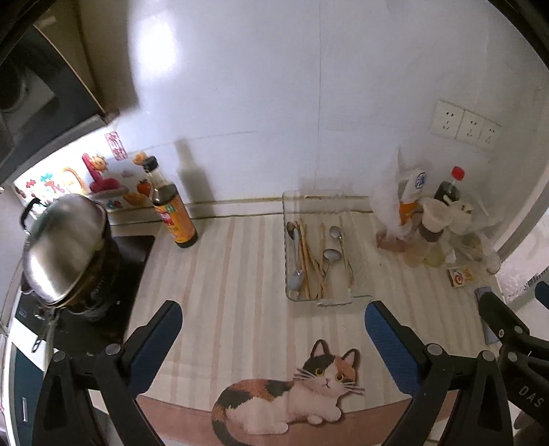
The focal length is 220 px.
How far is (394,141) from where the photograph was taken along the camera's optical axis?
1.380ft

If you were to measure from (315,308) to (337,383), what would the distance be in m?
0.156

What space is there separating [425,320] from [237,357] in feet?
1.307

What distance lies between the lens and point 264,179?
521mm

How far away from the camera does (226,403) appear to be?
292 millimetres

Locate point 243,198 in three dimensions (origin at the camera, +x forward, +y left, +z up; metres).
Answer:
(0.565, 0.079, 0.063)

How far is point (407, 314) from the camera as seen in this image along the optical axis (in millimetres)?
384

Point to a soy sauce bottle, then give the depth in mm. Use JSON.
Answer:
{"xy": [172, 212], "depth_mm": 440}

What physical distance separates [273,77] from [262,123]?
98mm

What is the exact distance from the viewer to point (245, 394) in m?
0.305

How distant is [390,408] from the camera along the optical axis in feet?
0.848

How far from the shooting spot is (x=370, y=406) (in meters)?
0.269

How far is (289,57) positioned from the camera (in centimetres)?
30.6

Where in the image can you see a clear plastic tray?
(357, 300)

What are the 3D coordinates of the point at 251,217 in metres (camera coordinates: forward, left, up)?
(0.584, 0.061, 0.016)

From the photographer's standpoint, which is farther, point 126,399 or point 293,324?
point 293,324

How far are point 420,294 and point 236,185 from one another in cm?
50.5

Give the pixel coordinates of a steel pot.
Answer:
(61, 248)

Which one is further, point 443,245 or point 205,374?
point 443,245

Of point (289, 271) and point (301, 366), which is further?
point (289, 271)
